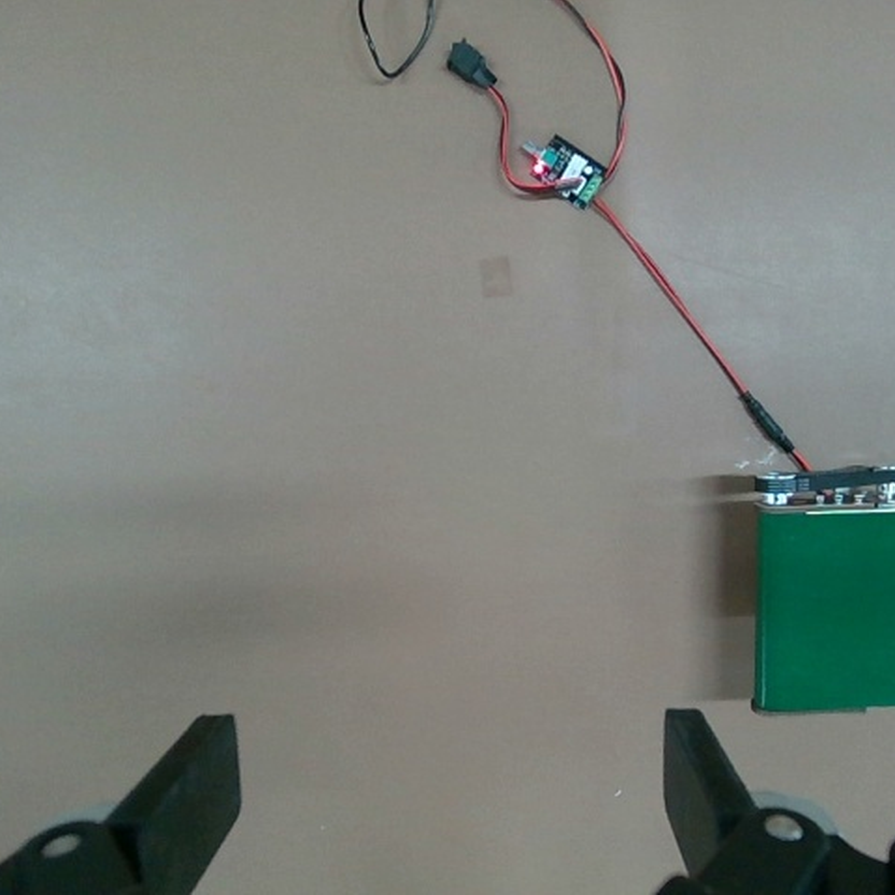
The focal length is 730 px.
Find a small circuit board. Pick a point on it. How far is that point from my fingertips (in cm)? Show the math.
Where the fingertips would meet: at (455, 728), depth ≈ 16.4 cm
Small circuit board: at (559, 165), depth ≈ 54.2 cm
Forward = object depth - fingertip depth = 54.2 - 16.4 = 37.8 cm
Right of the fingertips ≈ 5.4 cm
Down from the fingertips ≈ -28.0 cm
Straight-line distance = √(forward² + right² + down²) = √(37.8² + 5.4² + (-28.0)²) = 47.3 cm
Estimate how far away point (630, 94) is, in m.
0.545
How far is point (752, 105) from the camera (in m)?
0.549
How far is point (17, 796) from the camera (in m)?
0.590
